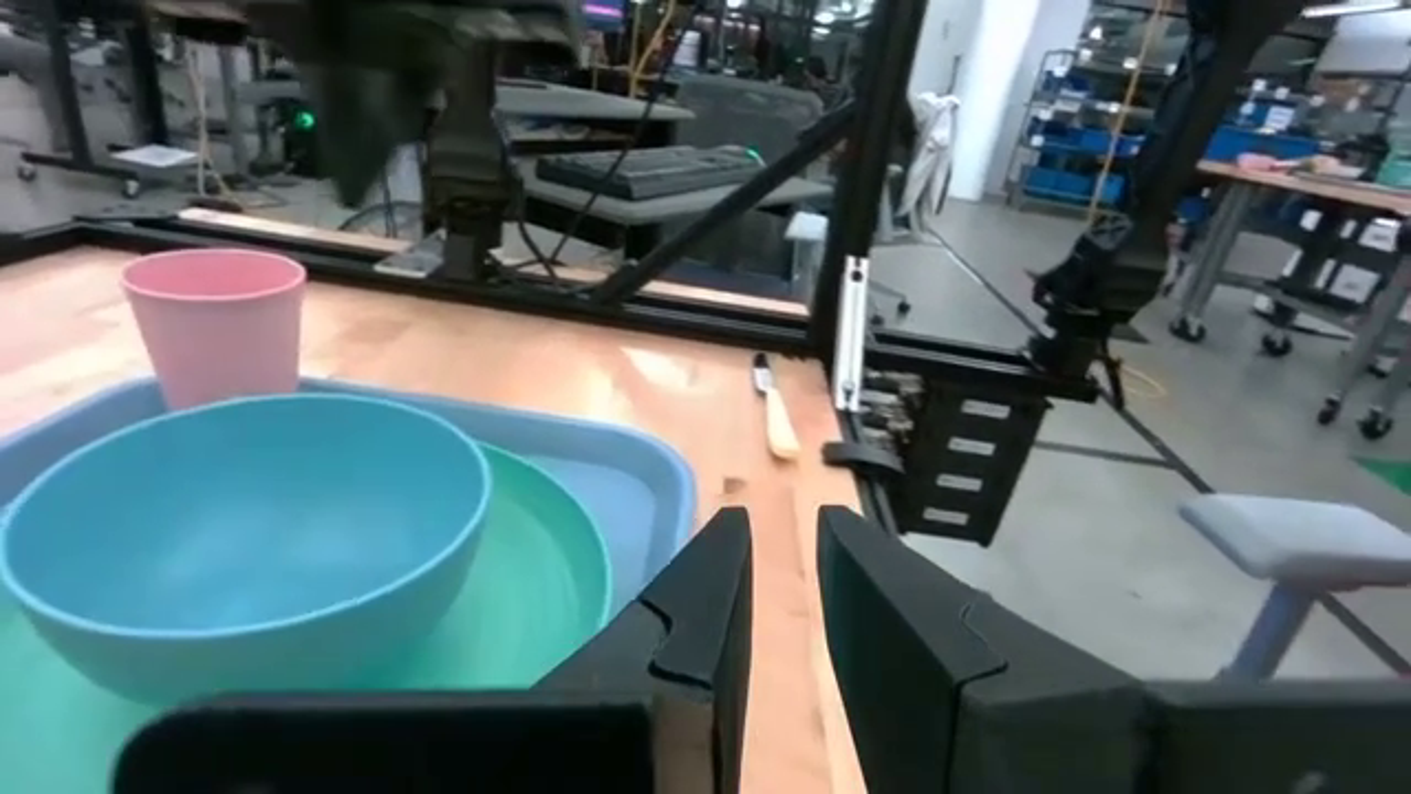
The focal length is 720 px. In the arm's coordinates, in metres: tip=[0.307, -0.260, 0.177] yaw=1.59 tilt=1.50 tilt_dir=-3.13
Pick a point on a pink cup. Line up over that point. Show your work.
Pink cup: at (212, 320)
Spot straight below the gripper: below the picture
Gap right in the picture ≈ -0.246 m
Gap up in the picture ≈ 0.247 m
Picture right, in the arm's axes = (cos(yaw), sin(yaw)) = (cos(1.59), sin(1.59)) = (-0.019, 1.000)
Picture up, in the arm's axes = (-sin(yaw), cos(yaw)) = (-1.000, -0.019)
Move = gap right × picture right + gap up × picture up = -0.246 × (-0.019, 1.000) + 0.247 × (-1.000, -0.019) = (-0.242, -0.251) m
Goal = tip + move = (0.307, -0.260) + (-0.242, -0.251) = (0.065, -0.511) m
Length of the move = √((-0.242)² + (-0.251)²) = 0.349 m
Lined up before the move (within 0.02 m)? 0.349 ≥ 0.02, so no
